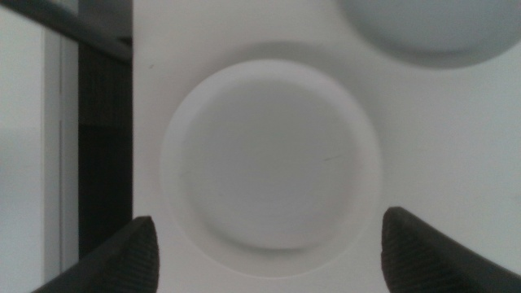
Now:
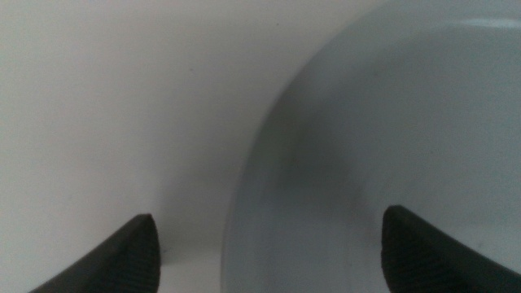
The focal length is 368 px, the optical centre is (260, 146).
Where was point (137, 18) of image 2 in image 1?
out of view
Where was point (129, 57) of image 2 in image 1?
out of view
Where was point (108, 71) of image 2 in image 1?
out of view
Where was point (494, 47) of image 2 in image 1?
out of view
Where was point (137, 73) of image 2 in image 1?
out of view
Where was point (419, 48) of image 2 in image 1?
out of view
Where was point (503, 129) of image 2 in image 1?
out of view
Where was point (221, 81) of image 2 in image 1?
out of view
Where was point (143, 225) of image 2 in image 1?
on the gripper
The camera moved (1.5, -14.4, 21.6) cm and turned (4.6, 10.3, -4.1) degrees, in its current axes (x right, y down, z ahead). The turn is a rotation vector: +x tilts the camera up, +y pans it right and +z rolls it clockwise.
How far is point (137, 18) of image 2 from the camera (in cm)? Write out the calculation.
Same point in image 1: out of view, so can't triangulate
Depth by eye ≈ 13.9 cm
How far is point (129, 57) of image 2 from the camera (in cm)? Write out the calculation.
Same point in image 1: out of view, so can't triangulate
Depth by eye ≈ 13.7 cm
